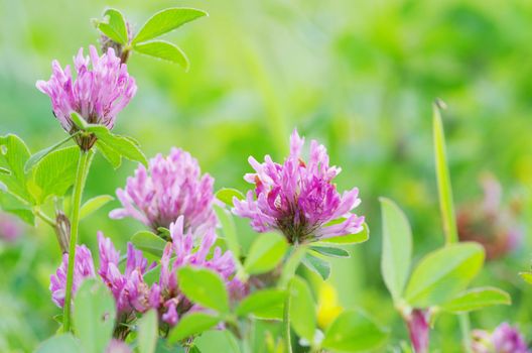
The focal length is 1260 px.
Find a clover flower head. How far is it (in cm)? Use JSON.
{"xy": [299, 197], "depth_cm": 30.3}
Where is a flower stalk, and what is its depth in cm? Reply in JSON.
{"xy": [75, 227], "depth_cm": 30.1}
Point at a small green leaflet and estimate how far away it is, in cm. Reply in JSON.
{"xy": [166, 22], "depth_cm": 32.6}
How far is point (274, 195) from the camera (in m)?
0.30
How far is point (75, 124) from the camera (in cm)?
30.3
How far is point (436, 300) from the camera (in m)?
0.30
